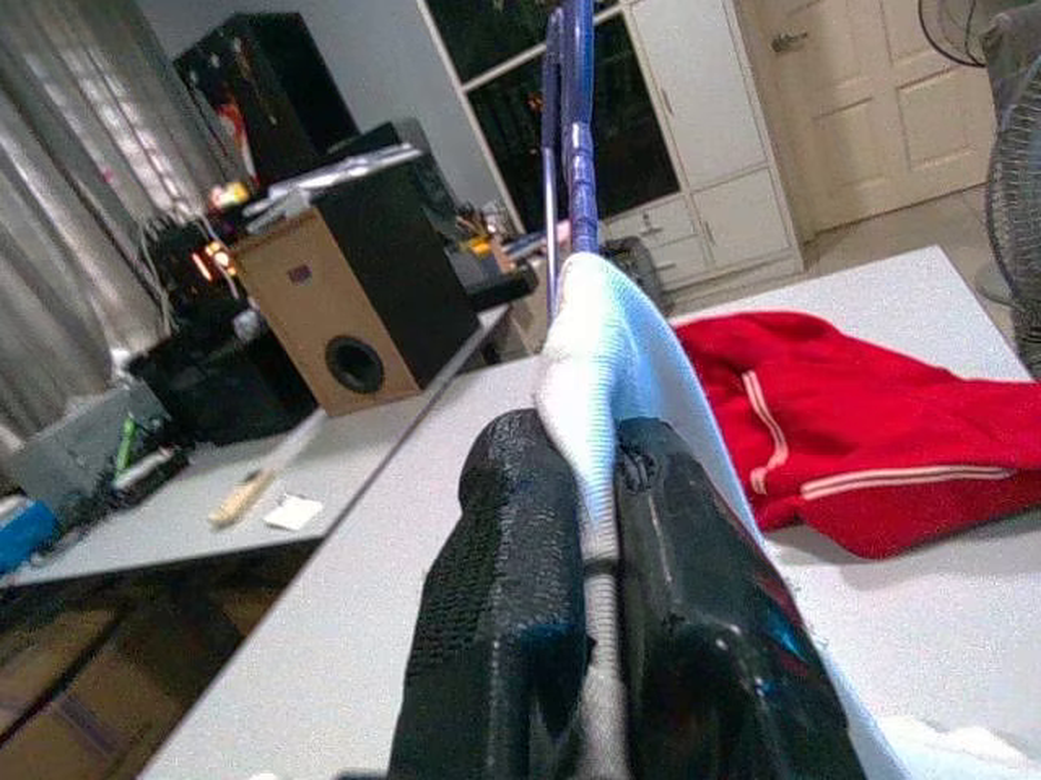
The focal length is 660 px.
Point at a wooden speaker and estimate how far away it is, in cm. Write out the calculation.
Pixel: (352, 280)
Edge pixels: (315, 201), (402, 396)
Span in the image = √((402 - 315)² + (396 - 201)²) = 214 px
True span ≈ 32.4 cm
Depth = focal length · true span / span in the image = 660 · 32.4 / 214 = 99.9 cm
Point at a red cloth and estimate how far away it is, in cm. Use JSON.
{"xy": [862, 442], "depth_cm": 45.9}
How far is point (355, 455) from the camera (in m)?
0.943
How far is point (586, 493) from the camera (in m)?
0.074
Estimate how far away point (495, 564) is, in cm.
6.2
